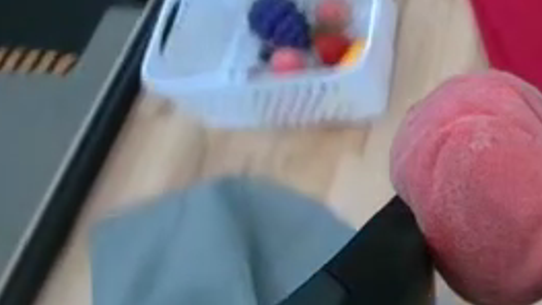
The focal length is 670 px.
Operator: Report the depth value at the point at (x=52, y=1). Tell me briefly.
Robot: Roughly 2.35 metres from the viewpoint.
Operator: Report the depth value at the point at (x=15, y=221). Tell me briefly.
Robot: Roughly 1.91 metres from the viewpoint.
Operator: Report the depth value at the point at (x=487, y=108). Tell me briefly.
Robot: Roughly 0.08 metres from the viewpoint.
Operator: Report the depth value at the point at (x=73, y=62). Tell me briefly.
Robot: Roughly 2.15 metres from the viewpoint.
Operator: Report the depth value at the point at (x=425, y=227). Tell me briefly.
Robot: Roughly 0.09 metres from the viewpoint.
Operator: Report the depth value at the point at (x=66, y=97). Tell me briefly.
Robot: Roughly 2.08 metres from the viewpoint.
